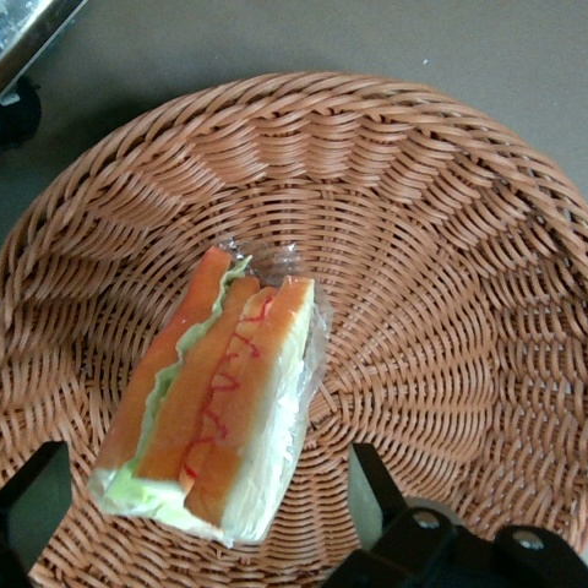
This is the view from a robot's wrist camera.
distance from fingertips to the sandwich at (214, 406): 2.8cm
